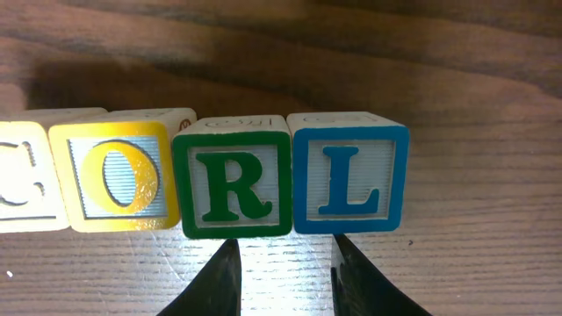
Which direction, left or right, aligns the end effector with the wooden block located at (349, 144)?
Right.
